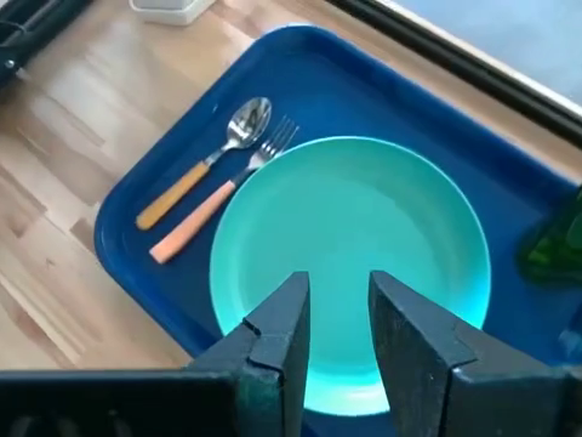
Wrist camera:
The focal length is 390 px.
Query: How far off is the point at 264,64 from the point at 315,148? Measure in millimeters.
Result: 143
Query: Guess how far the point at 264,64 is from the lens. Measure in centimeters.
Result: 46.3
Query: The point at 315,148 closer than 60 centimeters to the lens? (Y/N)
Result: Y
